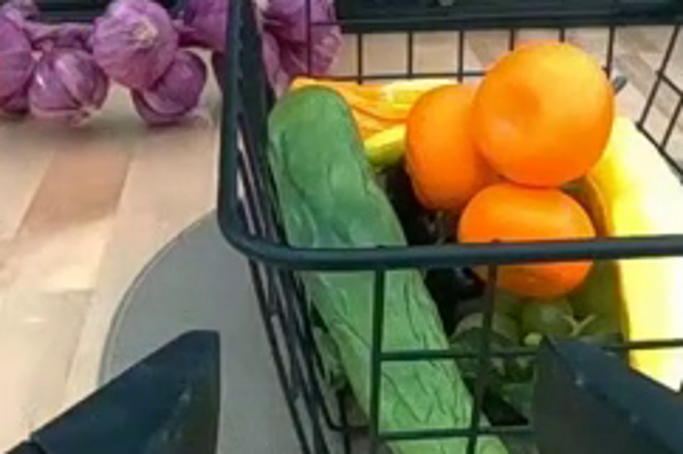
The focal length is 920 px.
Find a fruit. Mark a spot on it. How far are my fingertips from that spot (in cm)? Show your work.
Where the fingertips would meet: pixel (383, 377), depth ≈ 11.0 cm
Fruit: pixel (546, 100), depth ≈ 28.7 cm
Forward = object depth - fingertip depth = 28.7 - 11.0 = 17.7 cm
Right of the fingertips ≈ 6.8 cm
Down from the fingertips ≈ -5.6 cm
Straight-line distance = √(forward² + right² + down²) = √(17.7² + 6.8² + (-5.6)²) = 19.8 cm
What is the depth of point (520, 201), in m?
0.30
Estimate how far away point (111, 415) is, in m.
0.08
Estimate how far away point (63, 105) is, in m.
0.54
